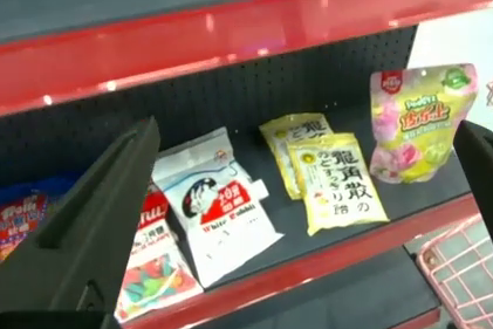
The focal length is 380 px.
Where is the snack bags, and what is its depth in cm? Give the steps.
Position in the image: (340, 172)
Opposite edges: (301, 188), (367, 172)
Apparent size = √((367 − 301)² + (188 − 172)²) = 68 px
Actual size ≈ 12.0 cm
Depth = focal length × actual size ÷ apparent size = 380 × 12.0 ÷ 68 = 67.1 cm
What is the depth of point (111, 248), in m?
0.09
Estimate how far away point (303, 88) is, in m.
0.73
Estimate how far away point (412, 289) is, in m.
0.94
